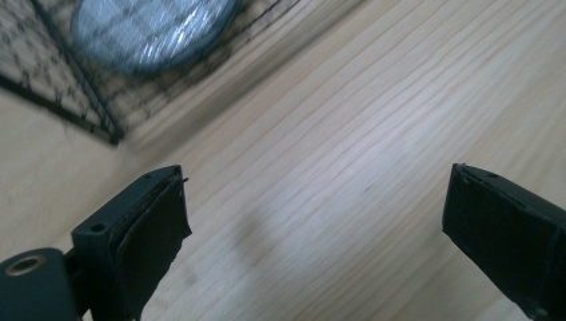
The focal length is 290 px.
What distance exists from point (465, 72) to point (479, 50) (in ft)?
0.05

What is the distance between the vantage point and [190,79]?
6.45 inches

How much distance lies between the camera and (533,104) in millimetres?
128

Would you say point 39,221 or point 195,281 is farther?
point 39,221

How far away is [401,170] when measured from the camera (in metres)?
0.13

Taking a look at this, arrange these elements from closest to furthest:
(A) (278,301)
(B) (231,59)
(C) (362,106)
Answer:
(A) (278,301), (C) (362,106), (B) (231,59)

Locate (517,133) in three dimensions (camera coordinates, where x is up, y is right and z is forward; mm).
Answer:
(12, 102, 125)

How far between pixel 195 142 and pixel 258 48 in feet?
0.21

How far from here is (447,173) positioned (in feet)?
0.41

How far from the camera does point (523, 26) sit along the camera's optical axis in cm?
14.0

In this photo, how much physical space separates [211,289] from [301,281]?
0.129ft

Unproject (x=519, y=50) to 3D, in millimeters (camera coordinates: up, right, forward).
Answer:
(53, 113, 137)

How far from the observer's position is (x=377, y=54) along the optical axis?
14.9 cm

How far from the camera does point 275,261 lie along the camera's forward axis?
0.12m

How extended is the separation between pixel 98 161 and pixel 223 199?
0.256 feet

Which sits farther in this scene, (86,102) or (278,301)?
(86,102)

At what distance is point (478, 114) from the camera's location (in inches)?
5.14

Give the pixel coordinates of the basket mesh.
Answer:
(63, 86)
